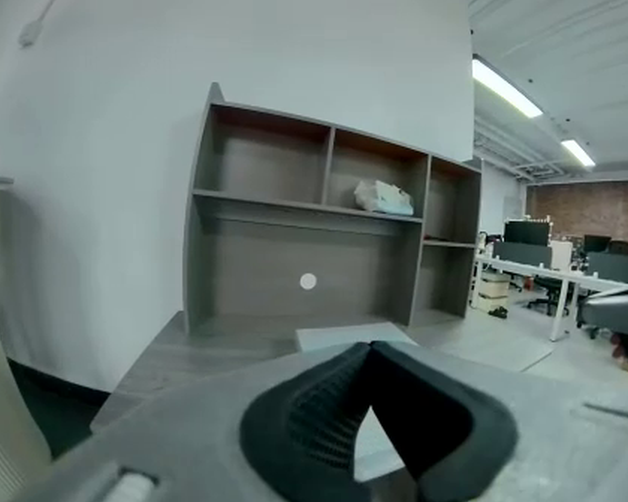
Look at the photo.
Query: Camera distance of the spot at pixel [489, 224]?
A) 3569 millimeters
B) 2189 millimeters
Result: A) 3569 millimeters
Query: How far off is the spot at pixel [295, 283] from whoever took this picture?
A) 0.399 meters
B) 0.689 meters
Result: B) 0.689 meters
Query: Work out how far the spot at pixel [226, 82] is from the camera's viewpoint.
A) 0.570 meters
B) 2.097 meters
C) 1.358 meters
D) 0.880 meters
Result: A) 0.570 meters
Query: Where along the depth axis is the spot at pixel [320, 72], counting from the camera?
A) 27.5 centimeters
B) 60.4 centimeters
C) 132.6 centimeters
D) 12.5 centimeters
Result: B) 60.4 centimeters
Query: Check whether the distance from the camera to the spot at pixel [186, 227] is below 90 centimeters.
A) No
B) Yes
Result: B) Yes
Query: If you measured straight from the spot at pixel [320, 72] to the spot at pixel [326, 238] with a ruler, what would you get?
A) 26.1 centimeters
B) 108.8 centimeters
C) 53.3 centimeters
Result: C) 53.3 centimeters
